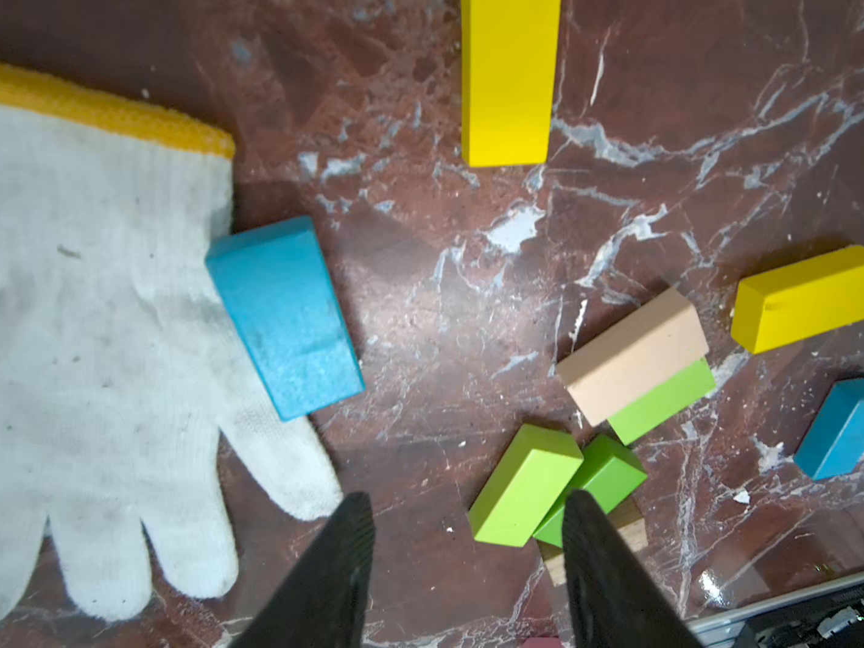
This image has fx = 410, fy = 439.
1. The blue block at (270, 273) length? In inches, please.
2.4
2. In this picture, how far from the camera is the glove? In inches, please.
5.1
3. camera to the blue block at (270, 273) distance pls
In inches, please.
4.7
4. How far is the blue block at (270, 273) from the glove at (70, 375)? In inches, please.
3.0
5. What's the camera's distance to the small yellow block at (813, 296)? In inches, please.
6.9
